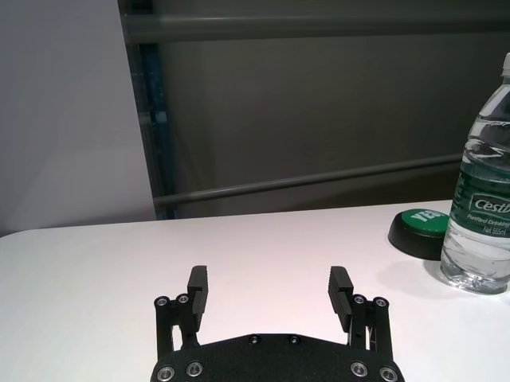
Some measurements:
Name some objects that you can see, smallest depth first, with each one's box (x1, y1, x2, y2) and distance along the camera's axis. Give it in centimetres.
- clear plastic water bottle: [441, 53, 510, 294], 29.8 cm
- green and black button: [388, 209, 449, 260], 36.5 cm

